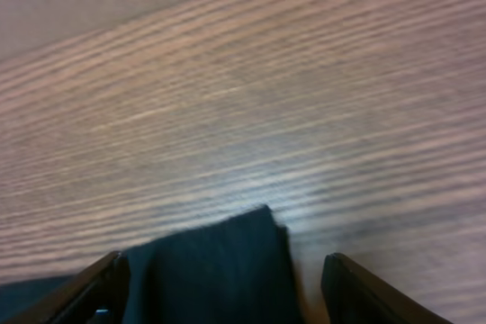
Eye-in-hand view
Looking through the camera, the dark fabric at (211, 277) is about 5.4 inches away.
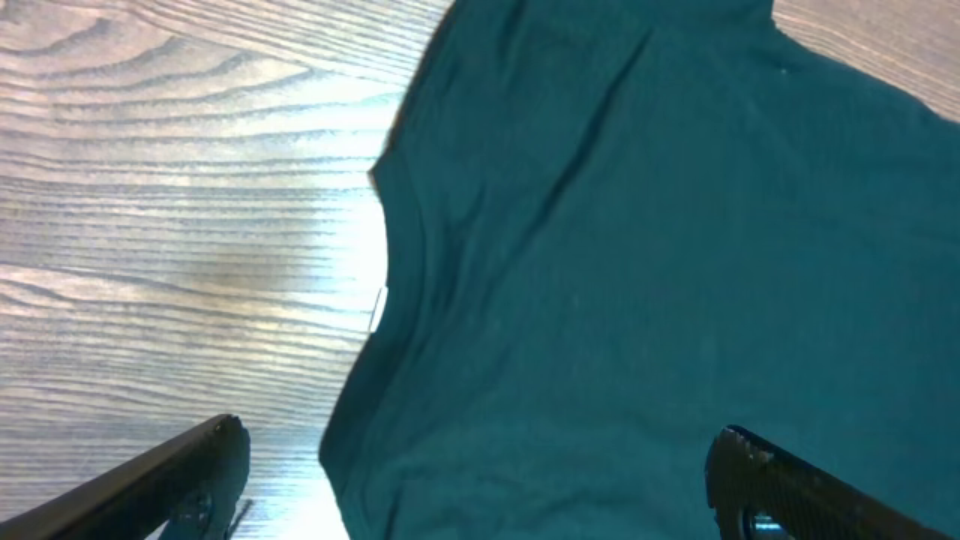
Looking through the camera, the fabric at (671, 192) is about 12.9 inches away.
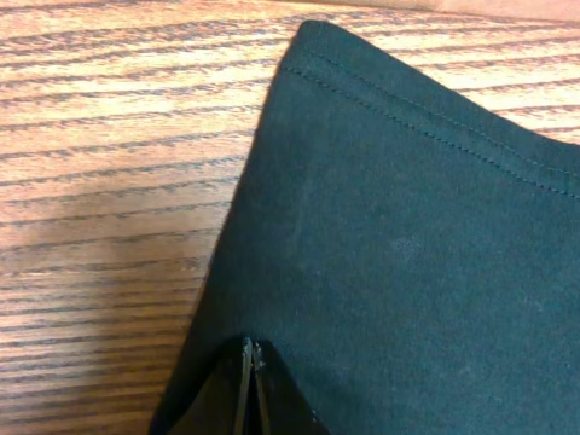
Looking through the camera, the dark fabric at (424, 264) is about 4.5 inches away.
